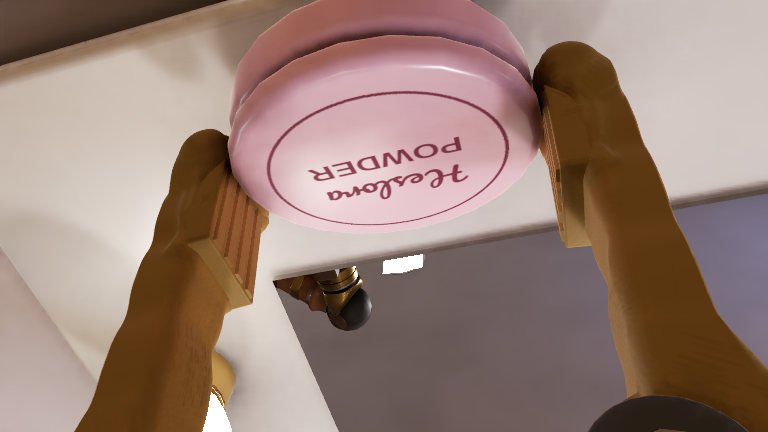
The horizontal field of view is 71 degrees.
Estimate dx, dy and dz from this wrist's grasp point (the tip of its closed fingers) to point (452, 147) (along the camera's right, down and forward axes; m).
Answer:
(0.014, 0.003, -0.015)

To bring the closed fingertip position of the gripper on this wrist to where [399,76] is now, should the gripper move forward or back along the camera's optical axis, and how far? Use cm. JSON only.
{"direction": "back", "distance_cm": 3.7}

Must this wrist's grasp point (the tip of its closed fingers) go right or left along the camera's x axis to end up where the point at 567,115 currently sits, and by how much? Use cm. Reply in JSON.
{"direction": "right", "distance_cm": 3.4}

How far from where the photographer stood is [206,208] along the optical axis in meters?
0.113

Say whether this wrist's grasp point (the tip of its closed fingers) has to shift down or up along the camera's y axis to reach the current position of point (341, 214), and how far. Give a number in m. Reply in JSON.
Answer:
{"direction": "down", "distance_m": 0.018}

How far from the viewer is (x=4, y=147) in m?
0.178

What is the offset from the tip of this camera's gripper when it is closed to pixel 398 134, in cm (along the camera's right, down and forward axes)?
(0.2, 0.1, -2.1)

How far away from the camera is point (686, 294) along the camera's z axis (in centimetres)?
6.9

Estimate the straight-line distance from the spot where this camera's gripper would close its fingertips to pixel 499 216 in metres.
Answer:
0.059

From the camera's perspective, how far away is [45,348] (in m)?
0.274

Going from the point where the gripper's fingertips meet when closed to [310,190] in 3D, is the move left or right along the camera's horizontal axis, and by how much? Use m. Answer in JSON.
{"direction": "left", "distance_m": 0.019}

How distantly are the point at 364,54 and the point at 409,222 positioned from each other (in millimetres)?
64

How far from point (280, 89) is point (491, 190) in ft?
0.208

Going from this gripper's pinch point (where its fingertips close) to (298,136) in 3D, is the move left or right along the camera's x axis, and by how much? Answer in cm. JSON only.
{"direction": "left", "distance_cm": 1.9}

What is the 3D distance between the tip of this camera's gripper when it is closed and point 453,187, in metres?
0.020

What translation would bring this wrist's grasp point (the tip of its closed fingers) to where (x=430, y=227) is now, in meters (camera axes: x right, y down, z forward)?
(0.014, 0.022, 0.046)

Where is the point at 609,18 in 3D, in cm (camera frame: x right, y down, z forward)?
(6.0, -5.3, 14.5)

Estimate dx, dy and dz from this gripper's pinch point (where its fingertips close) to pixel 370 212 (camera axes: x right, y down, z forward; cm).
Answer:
(-0.5, 1.7, 0.9)

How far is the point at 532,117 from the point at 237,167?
6.4 centimetres

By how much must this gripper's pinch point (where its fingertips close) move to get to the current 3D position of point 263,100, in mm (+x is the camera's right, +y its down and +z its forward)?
(-24, -3, -33)
